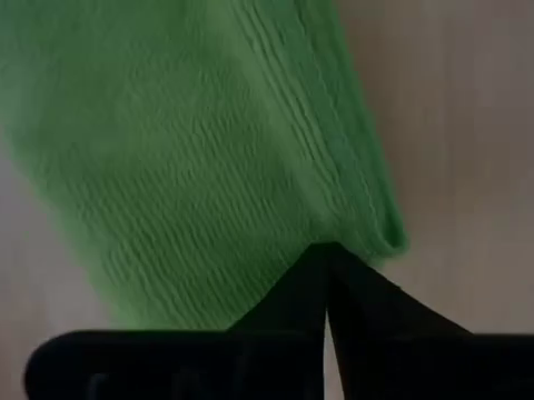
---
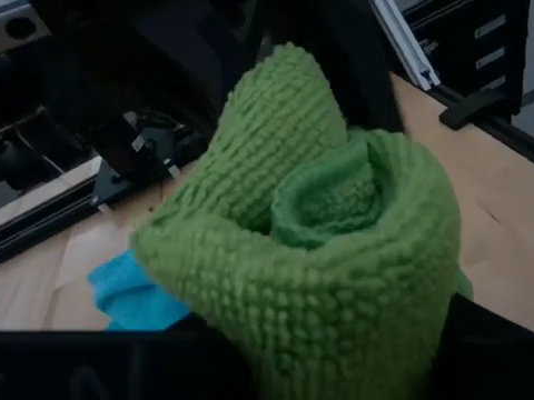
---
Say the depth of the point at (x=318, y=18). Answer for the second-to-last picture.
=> Roughly 100 mm.
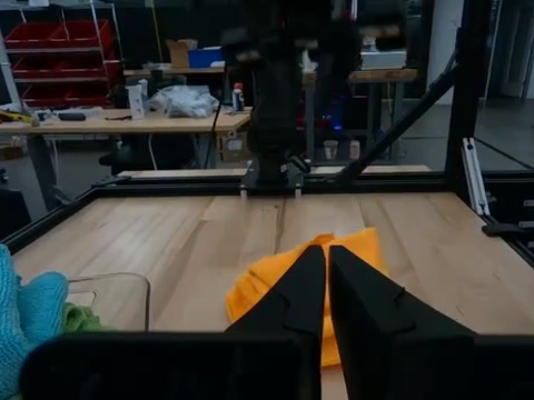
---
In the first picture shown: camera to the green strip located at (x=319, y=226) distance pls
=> Roughly 121 mm.
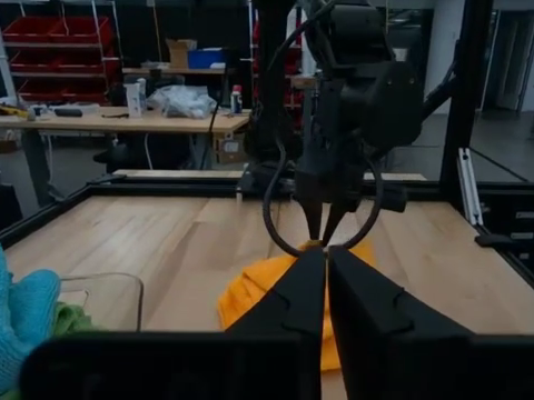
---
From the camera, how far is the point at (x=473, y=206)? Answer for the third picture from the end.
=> Roughly 260 mm.
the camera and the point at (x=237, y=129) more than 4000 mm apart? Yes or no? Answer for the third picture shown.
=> No.
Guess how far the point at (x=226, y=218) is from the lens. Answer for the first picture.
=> Roughly 126 mm.
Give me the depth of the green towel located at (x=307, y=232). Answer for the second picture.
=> Roughly 68 mm.
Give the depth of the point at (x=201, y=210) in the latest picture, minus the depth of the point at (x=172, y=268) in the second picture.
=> 602 mm.
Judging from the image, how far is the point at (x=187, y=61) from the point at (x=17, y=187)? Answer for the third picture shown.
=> Roughly 1990 mm.
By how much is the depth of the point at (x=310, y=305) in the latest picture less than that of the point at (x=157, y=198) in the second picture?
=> 391 mm.
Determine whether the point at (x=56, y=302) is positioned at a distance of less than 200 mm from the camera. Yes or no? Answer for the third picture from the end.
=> No.
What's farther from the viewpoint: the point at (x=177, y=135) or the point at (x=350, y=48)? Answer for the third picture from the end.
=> The point at (x=177, y=135).
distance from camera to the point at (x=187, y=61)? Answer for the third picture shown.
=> Roughly 3911 mm.
